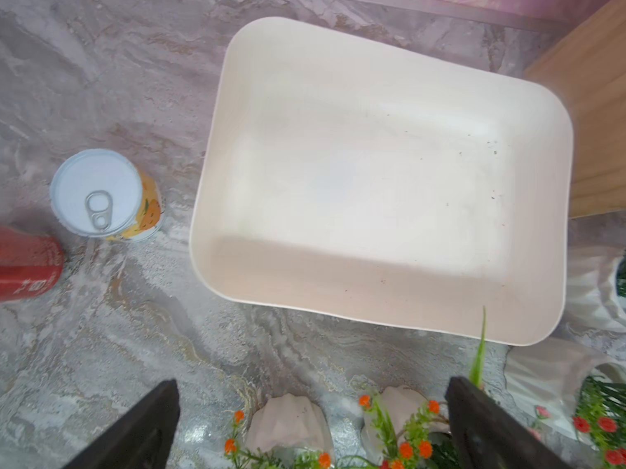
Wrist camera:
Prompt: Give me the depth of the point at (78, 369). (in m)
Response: About 0.286 m from the camera.

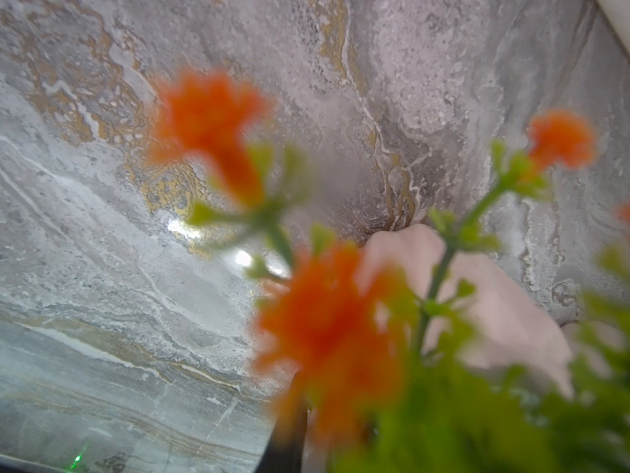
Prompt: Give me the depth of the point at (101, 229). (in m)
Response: About 0.126 m from the camera.

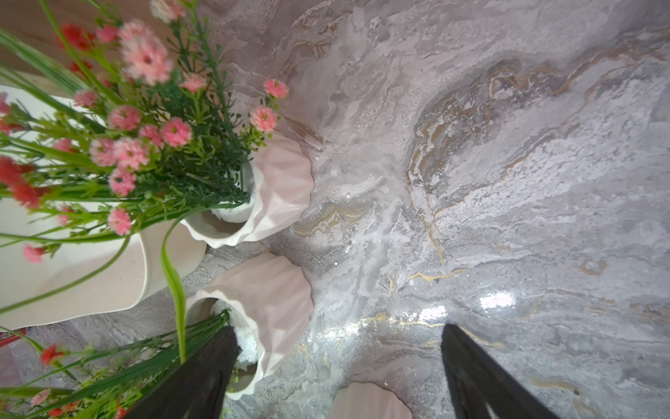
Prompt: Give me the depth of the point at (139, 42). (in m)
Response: About 0.062 m from the camera.

